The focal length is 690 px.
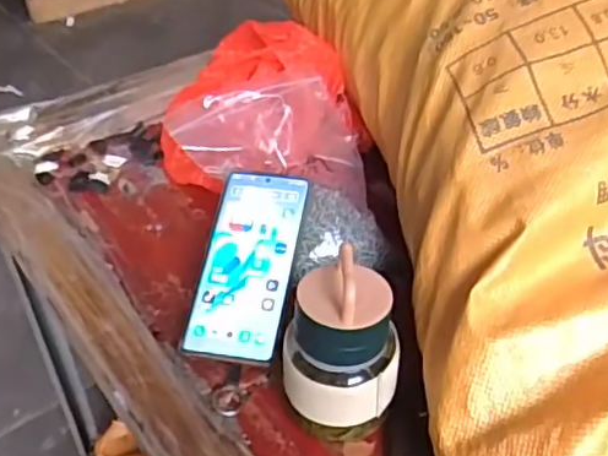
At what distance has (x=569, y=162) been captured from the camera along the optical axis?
0.432 meters

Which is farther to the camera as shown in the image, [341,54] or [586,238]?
[341,54]

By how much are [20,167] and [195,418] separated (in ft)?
1.232

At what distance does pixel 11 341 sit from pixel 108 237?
0.901 metres

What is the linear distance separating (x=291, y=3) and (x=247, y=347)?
0.476 meters

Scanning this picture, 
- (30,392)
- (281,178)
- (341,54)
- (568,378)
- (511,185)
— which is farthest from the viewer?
(30,392)

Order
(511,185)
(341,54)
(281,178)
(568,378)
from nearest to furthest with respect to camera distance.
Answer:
(568,378), (511,185), (281,178), (341,54)

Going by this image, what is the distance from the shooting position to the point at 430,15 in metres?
0.568

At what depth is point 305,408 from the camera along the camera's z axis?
1.535 ft

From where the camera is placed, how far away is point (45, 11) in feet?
8.450

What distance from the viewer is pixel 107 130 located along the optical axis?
30.42 inches

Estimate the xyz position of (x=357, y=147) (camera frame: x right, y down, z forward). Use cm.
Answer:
(5.3, -7.9, 67.8)

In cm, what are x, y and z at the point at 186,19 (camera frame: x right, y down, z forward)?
(-43.3, -77.8, 260.7)

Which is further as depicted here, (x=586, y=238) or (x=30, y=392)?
(x=30, y=392)

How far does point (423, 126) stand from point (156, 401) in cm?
27.7

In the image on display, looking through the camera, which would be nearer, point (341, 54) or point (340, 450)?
point (340, 450)

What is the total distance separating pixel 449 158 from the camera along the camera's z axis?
470mm

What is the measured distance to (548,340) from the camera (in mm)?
401

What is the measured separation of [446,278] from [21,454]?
3.495 feet

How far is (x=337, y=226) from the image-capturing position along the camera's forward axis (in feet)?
1.902

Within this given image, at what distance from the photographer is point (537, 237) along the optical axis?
42.1 centimetres

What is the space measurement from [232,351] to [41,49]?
216.4 cm

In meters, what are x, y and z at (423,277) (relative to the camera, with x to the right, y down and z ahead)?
(0.082, 0.034, 0.473)
